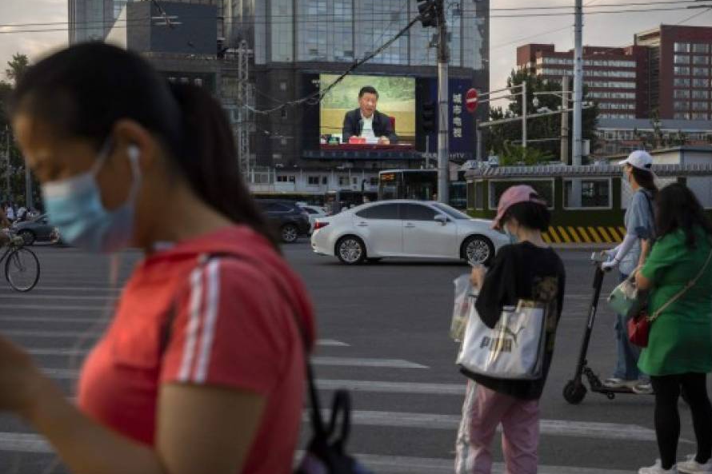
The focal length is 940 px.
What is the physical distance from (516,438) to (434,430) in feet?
5.98

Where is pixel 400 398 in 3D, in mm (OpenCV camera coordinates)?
(339, 1234, 7159)

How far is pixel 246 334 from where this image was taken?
1384mm

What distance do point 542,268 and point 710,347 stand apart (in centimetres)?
136

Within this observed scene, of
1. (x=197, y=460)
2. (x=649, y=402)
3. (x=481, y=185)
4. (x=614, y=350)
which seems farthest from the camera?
(x=481, y=185)

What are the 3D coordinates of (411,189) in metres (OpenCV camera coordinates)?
(2.86, -2.47, 48.08)

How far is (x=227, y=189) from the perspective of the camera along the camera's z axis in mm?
1630

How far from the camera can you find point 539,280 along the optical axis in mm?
4411

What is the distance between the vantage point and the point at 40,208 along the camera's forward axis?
7684cm

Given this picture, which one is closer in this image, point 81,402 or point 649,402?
point 81,402

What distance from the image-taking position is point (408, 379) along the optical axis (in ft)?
26.0

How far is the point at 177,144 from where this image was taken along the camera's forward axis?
1.55 m

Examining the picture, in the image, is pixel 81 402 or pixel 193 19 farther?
pixel 193 19

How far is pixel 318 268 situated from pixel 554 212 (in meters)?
12.3

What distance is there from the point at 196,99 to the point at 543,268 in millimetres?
3035

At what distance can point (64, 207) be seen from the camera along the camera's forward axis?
4.96 feet

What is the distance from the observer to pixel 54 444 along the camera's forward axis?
1371 mm

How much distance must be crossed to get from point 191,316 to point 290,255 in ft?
77.2

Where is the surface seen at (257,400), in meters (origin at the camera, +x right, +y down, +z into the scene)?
(-0.15, 0.24, 1.40)

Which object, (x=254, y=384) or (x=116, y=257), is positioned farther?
(x=116, y=257)

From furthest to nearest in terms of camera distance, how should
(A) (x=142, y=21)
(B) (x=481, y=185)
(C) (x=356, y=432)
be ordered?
(A) (x=142, y=21)
(B) (x=481, y=185)
(C) (x=356, y=432)

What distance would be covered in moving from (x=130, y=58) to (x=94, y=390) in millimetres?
540

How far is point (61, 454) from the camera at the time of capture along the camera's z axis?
4.51ft
